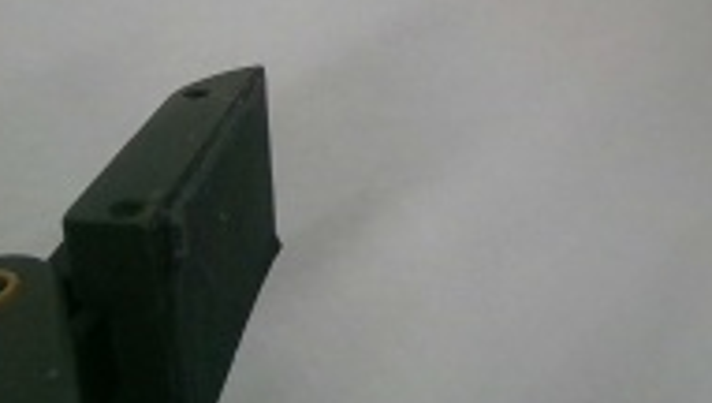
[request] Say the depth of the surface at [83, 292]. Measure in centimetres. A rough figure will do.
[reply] That's 7 cm.
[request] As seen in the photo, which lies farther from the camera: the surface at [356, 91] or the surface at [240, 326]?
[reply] The surface at [356, 91] is deeper.
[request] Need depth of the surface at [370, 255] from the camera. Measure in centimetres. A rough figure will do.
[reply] Close to 16 cm.
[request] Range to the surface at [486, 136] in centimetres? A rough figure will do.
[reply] It's roughly 17 cm from the lens.
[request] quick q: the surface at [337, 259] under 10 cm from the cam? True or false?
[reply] False
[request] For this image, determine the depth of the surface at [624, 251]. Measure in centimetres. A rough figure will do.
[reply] Estimated at 17 cm.
